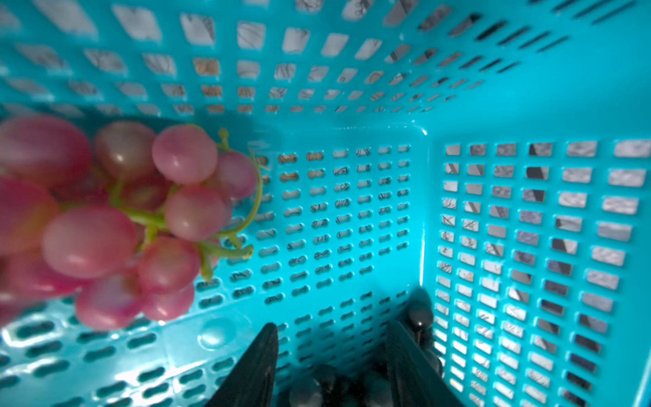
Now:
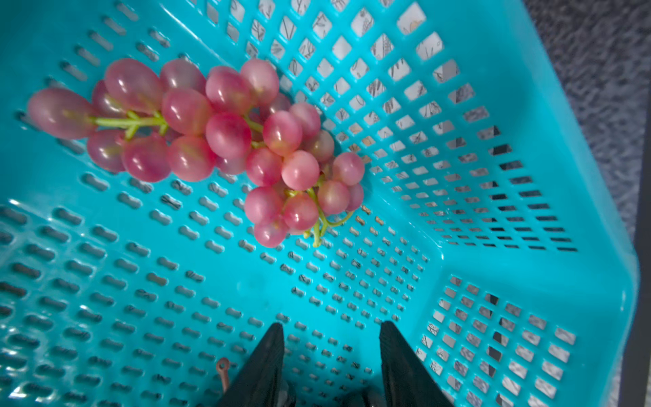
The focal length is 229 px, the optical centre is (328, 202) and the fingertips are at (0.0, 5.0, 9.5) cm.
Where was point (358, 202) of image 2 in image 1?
[257, 164]
